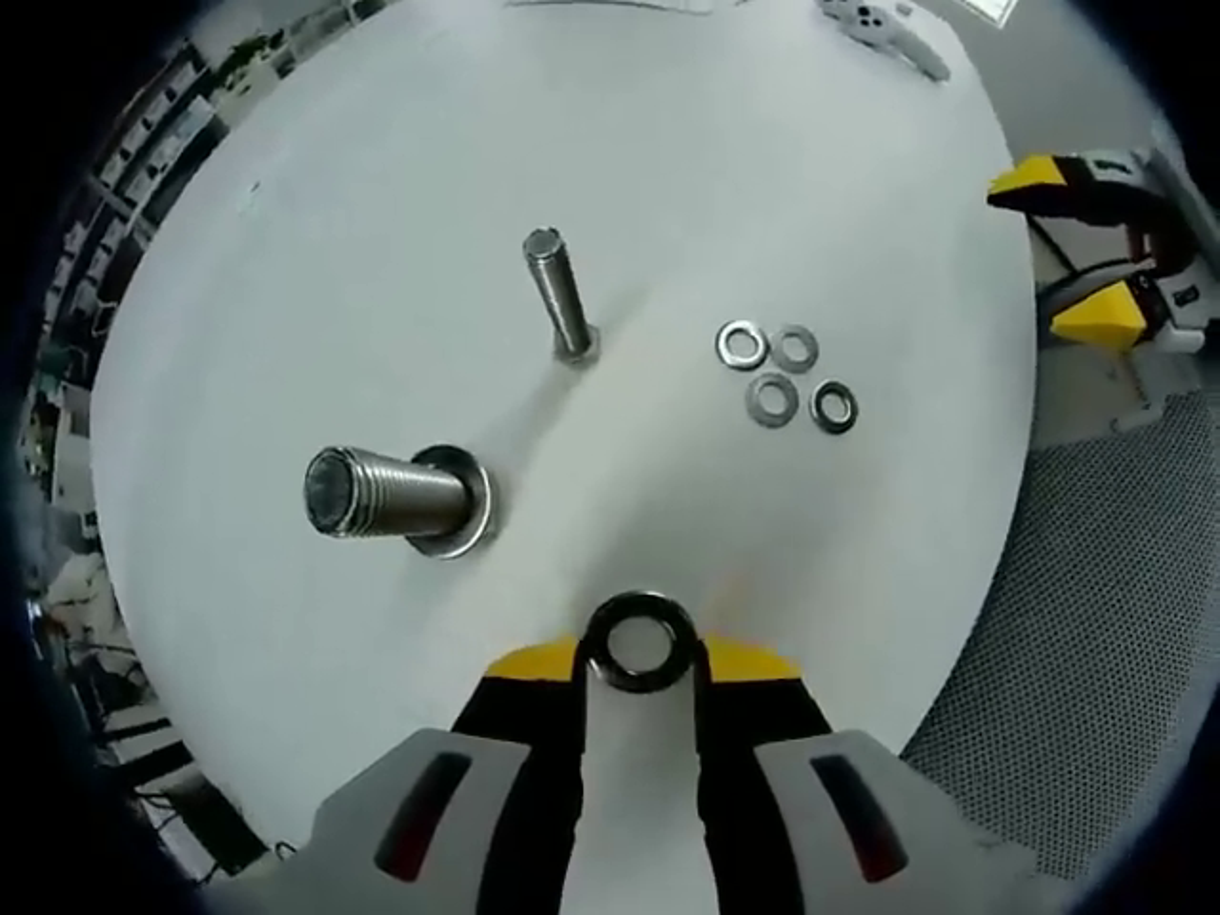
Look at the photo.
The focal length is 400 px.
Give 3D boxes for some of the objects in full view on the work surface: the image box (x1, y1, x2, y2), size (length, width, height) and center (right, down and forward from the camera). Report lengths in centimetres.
large silver bolt: [522, 227, 599, 364]; [1.5, 1.1, 6.1]; [-1.4, -4.3, 10.9] cm
large silver bolt: [303, 446, 494, 559]; [3.3, 2.5, 6.7]; [-5.0, 1.1, 10.0] cm

